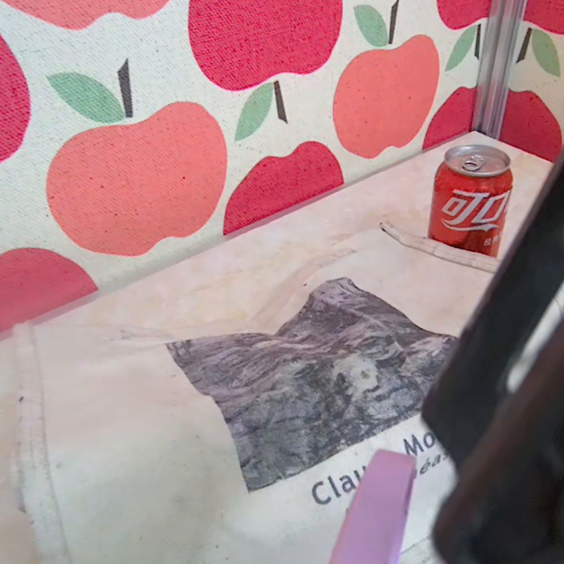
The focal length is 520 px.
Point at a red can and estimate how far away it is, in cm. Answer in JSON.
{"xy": [474, 177], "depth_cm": 42.5}
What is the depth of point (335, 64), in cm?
61.2
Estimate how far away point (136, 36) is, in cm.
46.7
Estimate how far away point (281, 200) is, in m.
0.65
